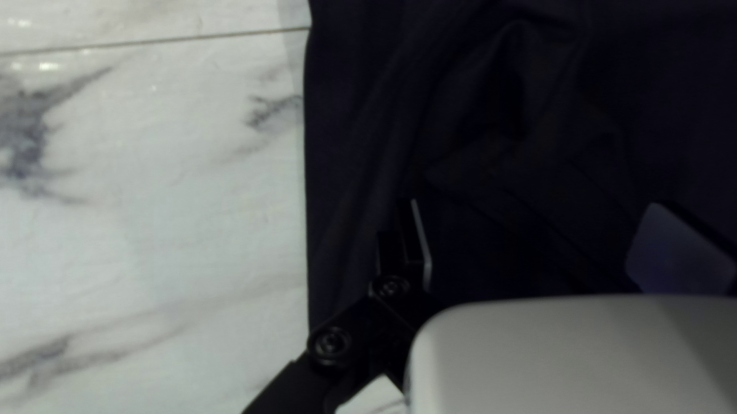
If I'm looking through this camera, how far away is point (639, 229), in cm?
About 14.6cm
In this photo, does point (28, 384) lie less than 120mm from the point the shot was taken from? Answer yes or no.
No
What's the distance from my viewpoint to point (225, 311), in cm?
About 20.0cm
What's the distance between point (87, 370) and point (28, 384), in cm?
About 2.7cm
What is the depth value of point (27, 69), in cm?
About 12.7cm
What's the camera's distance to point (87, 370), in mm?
About 201mm
